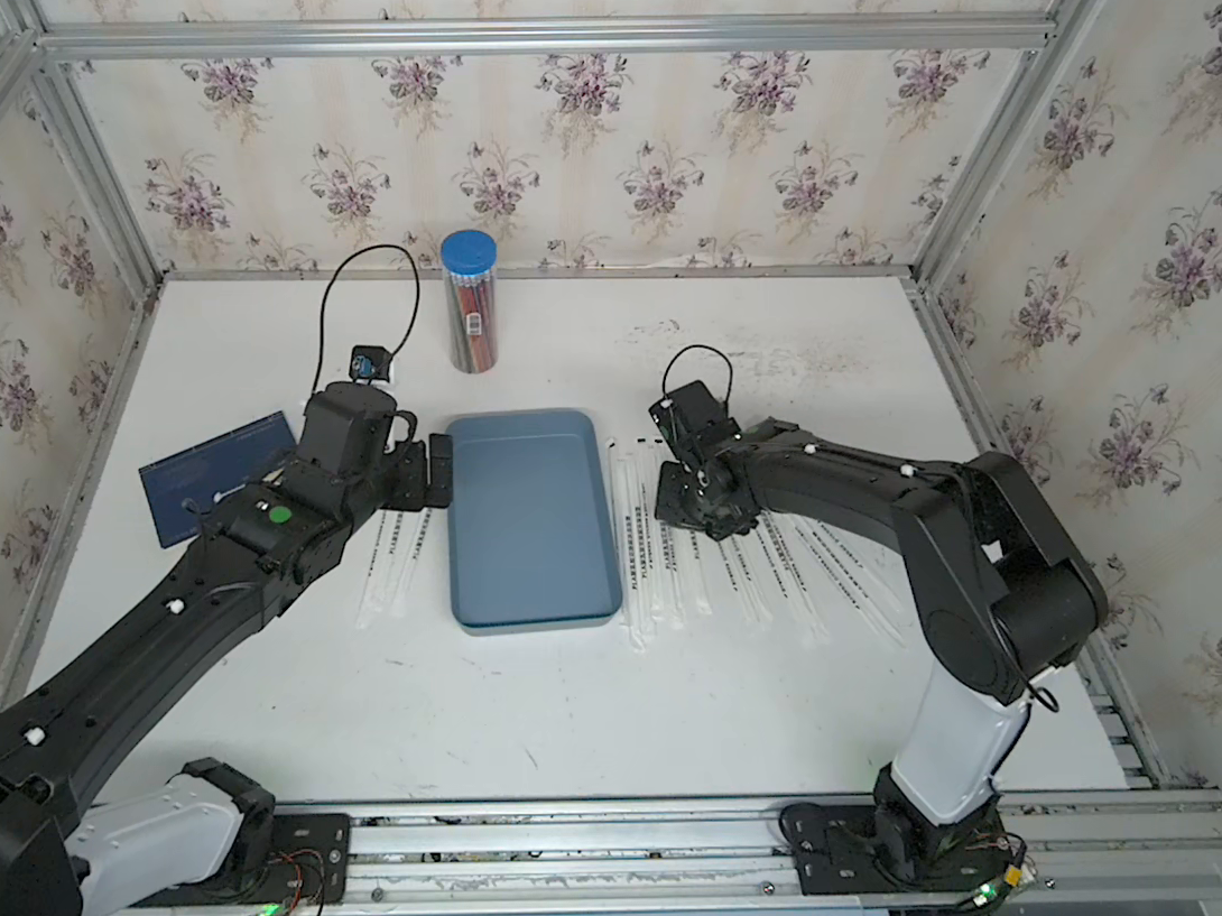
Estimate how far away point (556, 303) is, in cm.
126.1
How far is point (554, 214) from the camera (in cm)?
120.6
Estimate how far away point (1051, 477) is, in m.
1.033
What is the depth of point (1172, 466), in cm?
86.3
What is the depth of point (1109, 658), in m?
0.922
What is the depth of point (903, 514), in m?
0.510
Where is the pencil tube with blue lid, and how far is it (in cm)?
(470, 257), 97.8 cm
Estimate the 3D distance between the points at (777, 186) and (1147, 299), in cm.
46.0
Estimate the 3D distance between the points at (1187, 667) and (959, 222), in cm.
62.6
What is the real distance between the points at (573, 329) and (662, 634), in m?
0.447
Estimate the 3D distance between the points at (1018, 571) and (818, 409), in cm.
58.3
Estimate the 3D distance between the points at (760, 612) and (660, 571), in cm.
11.5
